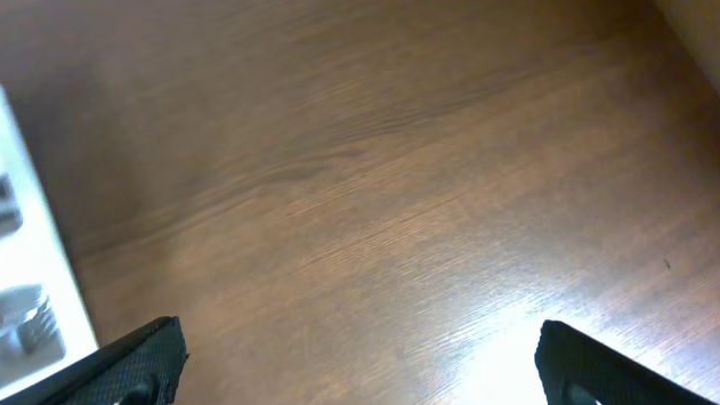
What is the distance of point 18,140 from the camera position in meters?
0.278

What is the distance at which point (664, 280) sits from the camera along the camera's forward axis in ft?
1.143

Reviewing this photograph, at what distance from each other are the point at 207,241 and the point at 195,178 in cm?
5.9

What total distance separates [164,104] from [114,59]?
69 millimetres

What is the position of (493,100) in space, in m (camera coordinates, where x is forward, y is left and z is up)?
(0.372, -0.134, 0.102)

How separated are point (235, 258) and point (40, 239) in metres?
0.139

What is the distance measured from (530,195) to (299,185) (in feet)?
0.720

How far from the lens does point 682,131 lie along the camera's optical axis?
38.0 centimetres

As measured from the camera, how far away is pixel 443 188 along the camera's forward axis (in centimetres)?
35.0

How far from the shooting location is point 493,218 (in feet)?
1.142

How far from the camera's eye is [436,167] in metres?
0.354

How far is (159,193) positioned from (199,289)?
9.4cm

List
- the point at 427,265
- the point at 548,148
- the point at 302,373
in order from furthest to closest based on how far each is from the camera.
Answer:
the point at 548,148, the point at 427,265, the point at 302,373

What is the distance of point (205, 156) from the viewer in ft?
1.115

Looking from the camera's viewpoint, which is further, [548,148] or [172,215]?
[548,148]

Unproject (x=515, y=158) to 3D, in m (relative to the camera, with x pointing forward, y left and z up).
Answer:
(0.362, -0.152, 0.043)

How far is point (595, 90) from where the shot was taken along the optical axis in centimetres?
38.3

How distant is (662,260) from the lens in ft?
1.154

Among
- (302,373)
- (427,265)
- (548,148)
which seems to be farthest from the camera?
(548,148)

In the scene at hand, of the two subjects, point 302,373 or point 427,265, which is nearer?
point 302,373

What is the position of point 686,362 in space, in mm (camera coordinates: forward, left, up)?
(334, -295, -144)

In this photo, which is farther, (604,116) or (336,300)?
(604,116)

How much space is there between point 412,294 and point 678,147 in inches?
12.38
